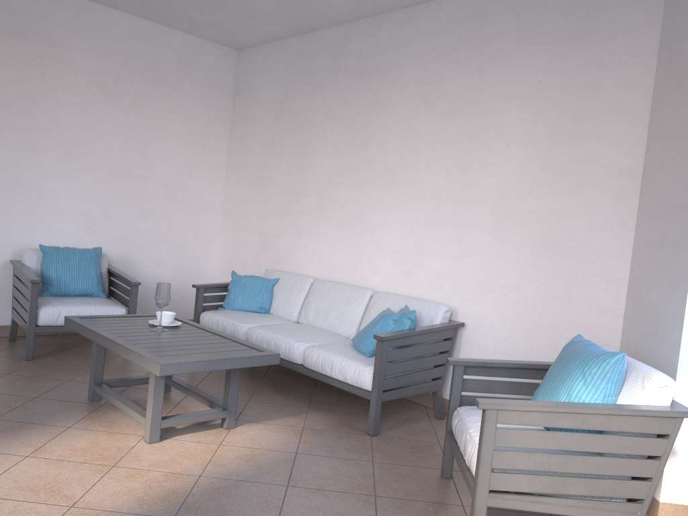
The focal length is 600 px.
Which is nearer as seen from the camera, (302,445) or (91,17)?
(302,445)

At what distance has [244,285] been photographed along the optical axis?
16.5 ft

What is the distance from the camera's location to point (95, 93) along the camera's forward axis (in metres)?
5.22

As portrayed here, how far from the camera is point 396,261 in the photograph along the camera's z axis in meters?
4.47

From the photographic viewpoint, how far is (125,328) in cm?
353

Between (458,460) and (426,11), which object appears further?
(426,11)

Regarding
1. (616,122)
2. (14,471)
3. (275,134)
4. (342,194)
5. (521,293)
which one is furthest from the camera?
(275,134)

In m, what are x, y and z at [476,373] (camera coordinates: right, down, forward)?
(0.66, 0.58, 2.99)

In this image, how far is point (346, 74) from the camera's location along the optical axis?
16.3 ft

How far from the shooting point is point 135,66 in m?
5.44

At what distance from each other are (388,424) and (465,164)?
5.91ft

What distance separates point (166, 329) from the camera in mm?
3583

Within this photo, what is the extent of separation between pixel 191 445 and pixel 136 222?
308 centimetres

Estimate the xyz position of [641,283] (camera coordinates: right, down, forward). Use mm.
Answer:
(1554, 135, 3115)

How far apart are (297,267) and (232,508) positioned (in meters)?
3.01

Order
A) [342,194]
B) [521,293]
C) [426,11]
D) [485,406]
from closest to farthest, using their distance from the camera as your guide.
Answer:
[485,406]
[521,293]
[426,11]
[342,194]

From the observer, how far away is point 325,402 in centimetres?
405

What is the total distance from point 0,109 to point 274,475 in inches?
149

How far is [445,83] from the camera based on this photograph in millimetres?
4214

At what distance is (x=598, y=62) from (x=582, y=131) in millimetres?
398

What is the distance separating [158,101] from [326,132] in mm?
1722

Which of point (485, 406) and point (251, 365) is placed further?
point (251, 365)

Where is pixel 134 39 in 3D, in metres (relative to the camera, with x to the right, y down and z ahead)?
(-1.90, -1.98, 5.40)
